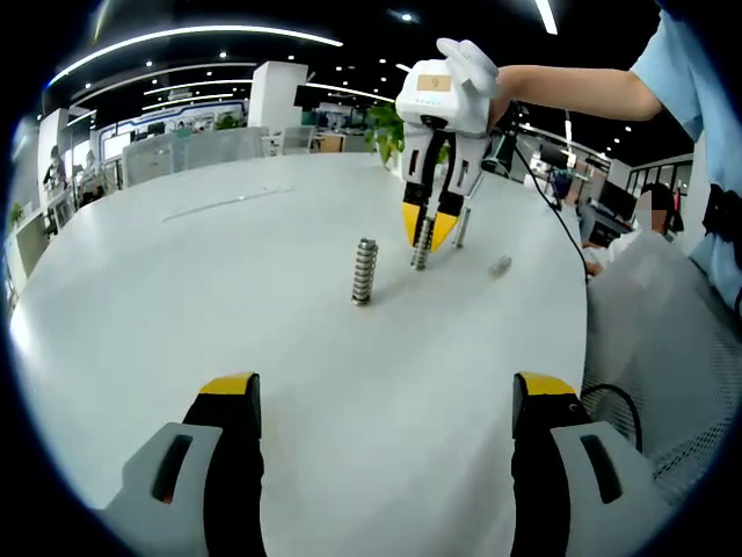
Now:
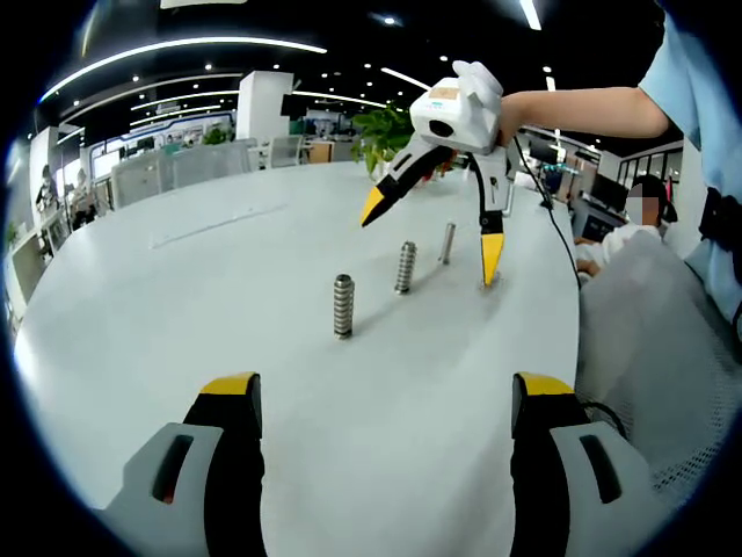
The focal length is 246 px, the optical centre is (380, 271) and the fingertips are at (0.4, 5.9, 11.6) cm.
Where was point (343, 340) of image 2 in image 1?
[361, 308]
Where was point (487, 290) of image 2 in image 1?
[499, 275]
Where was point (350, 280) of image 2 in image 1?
[374, 243]
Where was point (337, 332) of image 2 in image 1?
[356, 298]
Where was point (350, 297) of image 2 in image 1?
[373, 261]
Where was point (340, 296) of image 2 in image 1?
[363, 258]
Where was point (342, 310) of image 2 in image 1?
[364, 274]
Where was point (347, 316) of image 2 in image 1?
[367, 281]
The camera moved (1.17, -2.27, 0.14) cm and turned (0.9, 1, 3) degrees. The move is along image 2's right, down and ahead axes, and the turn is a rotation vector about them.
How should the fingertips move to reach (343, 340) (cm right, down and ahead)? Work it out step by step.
Same point in image 1: (361, 308)
Lens distortion: small
With the camera's turn undone = (361, 308) rotated by (-0.9, -1, -3) degrees = (359, 313)
Shift in y = 313 - 340 = -27 px
Pixels from centre = 313 - 271 = 42 px
Depth = (focal length * move down - pixels from centre * move ahead) / shift = (246 * (-2.27) - 42 * 0.14) / (-27) = (-558.42 - 5.88) / (-27) = -564.3 / (-27) = 20.9 cm
Right of the camera: about -3.3 cm
Down from the camera: about 6.1 cm
From the fingertips = (right, down, depth) - fingertips = (-3.3, 6.1, 20.9) - (0.4, 5.9, 11.6) = (-3.7, 0.2, 9.3) cm
Is that point where the fingertips would close? no
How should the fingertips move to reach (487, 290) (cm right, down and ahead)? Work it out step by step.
Same point in image 1: (499, 275)
Lens distortion: too large to triangulate
Depth by eye: about 29.2 cm
Right of the camera: about 13.7 cm
Down from the camera: about 2.5 cm
From the fingertips = (right, down, depth) - fingertips = (13.7, 2.5, 29.2) - (0.4, 5.9, 11.6) = (13.3, -3.4, 17.6) cm
Is that point where the fingertips would close? no
